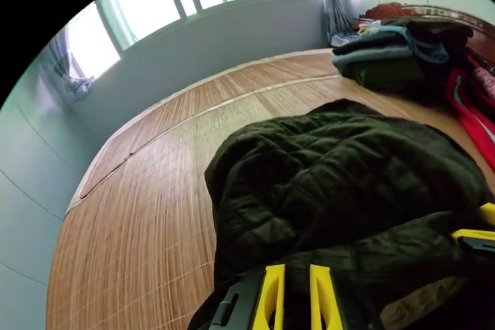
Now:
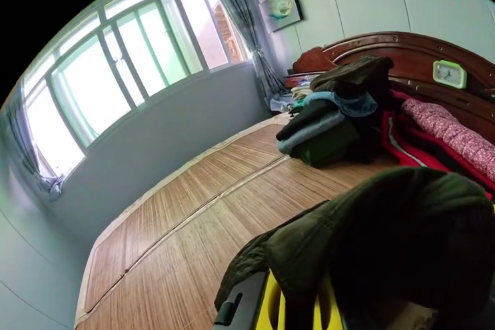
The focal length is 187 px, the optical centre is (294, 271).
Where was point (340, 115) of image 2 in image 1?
[407, 50]
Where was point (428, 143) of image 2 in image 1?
[493, 110]
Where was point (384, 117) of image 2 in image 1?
[452, 73]
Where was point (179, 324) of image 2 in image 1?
[164, 198]
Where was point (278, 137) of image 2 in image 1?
[335, 52]
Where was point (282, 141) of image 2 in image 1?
[337, 55]
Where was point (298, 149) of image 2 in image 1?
[353, 67]
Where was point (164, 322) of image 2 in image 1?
[150, 197]
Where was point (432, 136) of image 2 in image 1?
out of view
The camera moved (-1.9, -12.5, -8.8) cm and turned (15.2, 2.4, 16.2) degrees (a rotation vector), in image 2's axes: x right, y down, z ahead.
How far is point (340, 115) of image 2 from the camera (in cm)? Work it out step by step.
Same point in image 1: (407, 50)
Lens distortion: too large to triangulate
Estimated depth: about 55.6 cm
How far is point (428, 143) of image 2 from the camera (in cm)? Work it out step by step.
Same point in image 1: (493, 110)
Lens distortion: too large to triangulate
Estimated depth: about 49.3 cm
